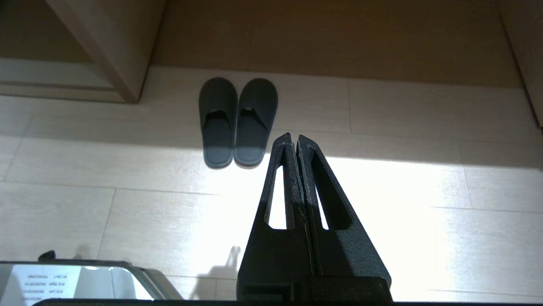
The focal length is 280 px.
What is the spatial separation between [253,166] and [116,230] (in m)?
0.368

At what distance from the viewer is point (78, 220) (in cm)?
67.6

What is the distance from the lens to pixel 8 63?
0.754 m

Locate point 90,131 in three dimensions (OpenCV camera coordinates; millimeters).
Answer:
(-500, -60, 766)

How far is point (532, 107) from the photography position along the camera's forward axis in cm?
81.2

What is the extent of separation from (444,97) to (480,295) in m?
0.532

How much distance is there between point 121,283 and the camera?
1.337 feet

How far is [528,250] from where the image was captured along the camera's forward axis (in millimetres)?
666

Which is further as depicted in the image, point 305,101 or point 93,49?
point 305,101

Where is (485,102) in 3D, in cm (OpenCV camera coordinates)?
(63.9, -15.0, 81.6)

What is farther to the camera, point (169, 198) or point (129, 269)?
point (169, 198)

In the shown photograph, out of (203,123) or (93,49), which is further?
(203,123)

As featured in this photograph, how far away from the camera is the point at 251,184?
719 millimetres

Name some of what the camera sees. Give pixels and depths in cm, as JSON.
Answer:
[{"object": "slippers", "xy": [250, 132], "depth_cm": 75.1}]

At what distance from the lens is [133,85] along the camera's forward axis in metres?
0.756

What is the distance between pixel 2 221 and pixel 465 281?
1.112m

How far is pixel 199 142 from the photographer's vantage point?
0.761 metres

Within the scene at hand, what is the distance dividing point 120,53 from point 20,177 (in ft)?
1.362
